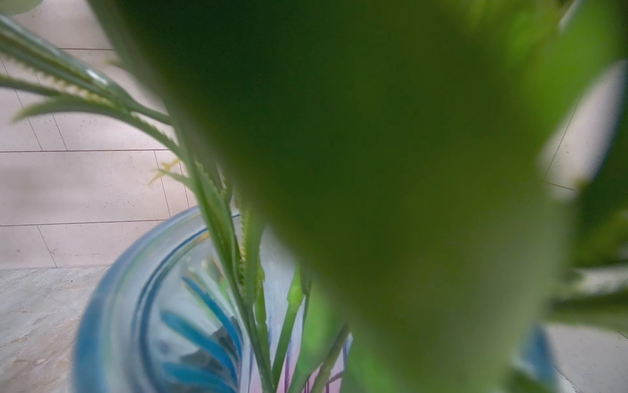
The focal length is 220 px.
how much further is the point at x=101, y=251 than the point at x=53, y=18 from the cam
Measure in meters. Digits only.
0.10
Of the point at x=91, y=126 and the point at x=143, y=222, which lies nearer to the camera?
point at x=91, y=126
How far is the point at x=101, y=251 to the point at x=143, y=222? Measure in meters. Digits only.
0.09
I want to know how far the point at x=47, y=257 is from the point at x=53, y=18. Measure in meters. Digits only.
0.35
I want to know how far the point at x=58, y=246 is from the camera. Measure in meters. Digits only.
0.38
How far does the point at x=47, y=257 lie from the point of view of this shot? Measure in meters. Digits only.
0.38
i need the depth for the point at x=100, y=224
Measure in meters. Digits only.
0.39
